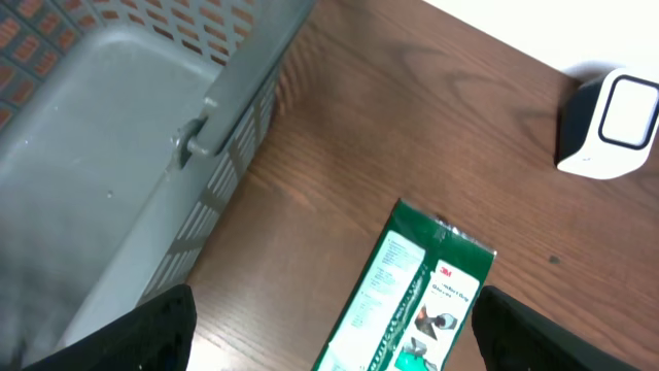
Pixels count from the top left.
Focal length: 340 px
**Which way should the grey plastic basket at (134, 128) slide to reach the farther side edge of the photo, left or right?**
right

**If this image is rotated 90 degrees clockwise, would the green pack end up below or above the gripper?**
below

